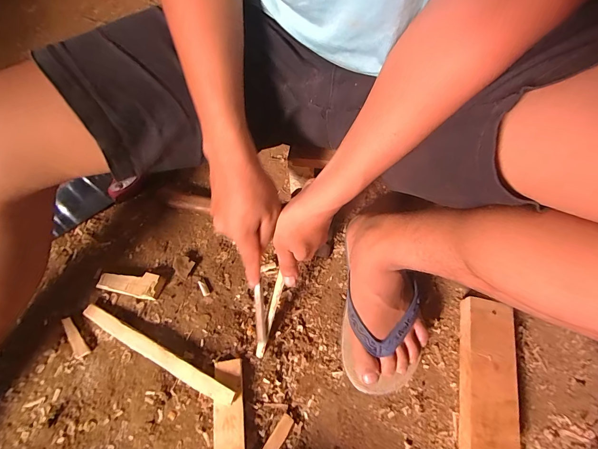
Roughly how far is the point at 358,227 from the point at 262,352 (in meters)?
0.207

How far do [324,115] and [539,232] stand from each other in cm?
22.1

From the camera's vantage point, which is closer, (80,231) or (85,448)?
(85,448)

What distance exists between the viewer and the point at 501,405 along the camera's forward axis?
383mm

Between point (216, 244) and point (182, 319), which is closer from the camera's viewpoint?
point (182, 319)

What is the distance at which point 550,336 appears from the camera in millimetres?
448

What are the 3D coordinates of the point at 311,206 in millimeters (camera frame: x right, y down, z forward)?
(13, -18, 320)

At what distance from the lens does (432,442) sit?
0.393m

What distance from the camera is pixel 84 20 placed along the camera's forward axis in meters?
0.694

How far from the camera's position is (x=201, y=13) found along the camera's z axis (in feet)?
0.869

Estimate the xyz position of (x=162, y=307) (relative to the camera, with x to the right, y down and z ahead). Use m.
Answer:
(-0.189, 0.114, 0.444)

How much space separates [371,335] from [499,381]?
0.169 m

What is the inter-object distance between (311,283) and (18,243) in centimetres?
34.6

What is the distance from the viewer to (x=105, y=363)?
1.370ft

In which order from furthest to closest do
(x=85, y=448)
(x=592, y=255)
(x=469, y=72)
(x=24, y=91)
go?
1. (x=85, y=448)
2. (x=24, y=91)
3. (x=469, y=72)
4. (x=592, y=255)

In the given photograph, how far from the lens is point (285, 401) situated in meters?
0.410

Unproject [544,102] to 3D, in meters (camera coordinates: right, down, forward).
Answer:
(0.124, -0.061, 0.161)

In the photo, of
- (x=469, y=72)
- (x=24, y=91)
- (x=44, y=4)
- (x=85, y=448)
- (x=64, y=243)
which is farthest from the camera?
(x=44, y=4)

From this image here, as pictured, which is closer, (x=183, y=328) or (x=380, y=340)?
(x=380, y=340)

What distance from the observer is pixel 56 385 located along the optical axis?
0.402 m

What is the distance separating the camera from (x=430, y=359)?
1.399 ft

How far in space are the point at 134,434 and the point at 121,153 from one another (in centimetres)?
32.7

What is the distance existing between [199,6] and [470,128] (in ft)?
0.760
